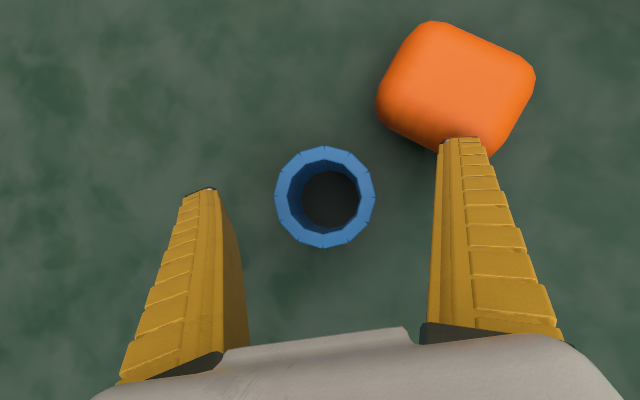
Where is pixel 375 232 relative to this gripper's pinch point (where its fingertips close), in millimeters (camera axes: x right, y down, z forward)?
(34, 31, 35)

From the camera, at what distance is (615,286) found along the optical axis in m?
0.185

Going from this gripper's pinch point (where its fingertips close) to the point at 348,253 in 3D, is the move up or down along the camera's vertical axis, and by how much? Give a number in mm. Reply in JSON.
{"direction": "down", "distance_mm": 46}

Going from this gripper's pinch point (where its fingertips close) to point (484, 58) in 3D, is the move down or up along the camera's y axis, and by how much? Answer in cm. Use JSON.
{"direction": "up", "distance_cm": 6.6}

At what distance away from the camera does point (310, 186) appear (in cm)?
20.9

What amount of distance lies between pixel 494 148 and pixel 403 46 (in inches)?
3.03

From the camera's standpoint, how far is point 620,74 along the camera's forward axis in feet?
0.618

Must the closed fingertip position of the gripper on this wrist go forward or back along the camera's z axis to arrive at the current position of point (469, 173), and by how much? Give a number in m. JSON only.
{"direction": "back", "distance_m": 0.057}

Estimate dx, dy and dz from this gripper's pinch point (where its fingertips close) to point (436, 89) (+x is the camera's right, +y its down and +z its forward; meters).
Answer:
(0.058, -0.051, -0.011)

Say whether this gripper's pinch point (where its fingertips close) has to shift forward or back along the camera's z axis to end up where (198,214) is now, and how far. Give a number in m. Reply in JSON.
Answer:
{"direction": "back", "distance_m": 0.034}

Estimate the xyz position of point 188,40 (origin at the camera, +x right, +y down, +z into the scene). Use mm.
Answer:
(-100, -121, 223)

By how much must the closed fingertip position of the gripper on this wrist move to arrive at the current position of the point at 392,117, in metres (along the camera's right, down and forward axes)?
(0.038, -0.040, 0.003)

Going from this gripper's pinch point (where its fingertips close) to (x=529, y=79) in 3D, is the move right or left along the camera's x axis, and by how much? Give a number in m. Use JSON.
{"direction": "right", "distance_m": 0.106}

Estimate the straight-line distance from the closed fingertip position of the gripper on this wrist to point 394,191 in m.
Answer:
0.058

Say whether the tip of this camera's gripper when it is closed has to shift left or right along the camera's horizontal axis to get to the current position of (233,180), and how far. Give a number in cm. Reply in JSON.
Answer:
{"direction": "left", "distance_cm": 6.8}

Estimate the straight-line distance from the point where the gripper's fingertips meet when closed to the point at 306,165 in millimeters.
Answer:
17

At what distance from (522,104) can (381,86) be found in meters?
0.076

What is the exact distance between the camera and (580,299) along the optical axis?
187 mm

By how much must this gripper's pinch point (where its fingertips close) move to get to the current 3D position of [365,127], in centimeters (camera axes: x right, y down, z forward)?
(2.7, -4.2, 3.8)

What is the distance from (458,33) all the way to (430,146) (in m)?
0.061
